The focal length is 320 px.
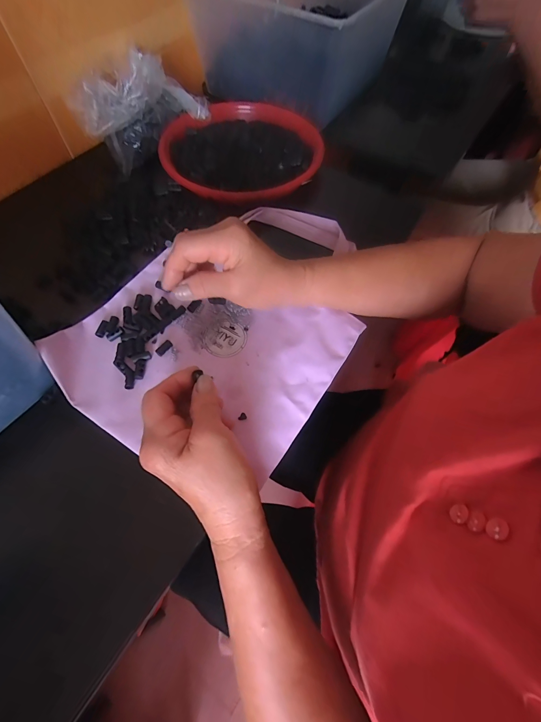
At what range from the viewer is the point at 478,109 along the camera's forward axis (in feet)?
2.363

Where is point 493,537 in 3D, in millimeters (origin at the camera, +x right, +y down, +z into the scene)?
(127, 100, 180)

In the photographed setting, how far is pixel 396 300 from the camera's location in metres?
0.334

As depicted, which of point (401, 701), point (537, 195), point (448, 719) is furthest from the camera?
point (537, 195)

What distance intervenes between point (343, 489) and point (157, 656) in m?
0.884

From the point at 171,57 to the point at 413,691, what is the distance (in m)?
0.842

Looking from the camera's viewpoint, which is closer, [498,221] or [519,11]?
[519,11]

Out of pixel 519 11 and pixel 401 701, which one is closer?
pixel 401 701

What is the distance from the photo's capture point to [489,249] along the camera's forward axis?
0.326 metres

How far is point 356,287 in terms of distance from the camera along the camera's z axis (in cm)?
32.1

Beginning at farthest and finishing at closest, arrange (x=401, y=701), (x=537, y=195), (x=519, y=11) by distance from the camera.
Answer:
(x=537, y=195)
(x=519, y=11)
(x=401, y=701)

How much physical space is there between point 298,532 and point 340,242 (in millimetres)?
441

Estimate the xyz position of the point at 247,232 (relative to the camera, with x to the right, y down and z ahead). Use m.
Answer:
(-0.019, -0.106, 0.264)

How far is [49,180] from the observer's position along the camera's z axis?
47.1 cm

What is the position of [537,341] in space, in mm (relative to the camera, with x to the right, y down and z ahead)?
(186, -14, 221)

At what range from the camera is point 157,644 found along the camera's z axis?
2.754ft

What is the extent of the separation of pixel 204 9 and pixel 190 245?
0.475 m

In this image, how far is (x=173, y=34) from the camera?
0.522m

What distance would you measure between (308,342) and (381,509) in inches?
6.62

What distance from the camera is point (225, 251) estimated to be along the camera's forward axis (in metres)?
0.262

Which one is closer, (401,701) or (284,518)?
(401,701)

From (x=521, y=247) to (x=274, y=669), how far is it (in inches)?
15.83

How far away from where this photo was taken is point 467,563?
180mm
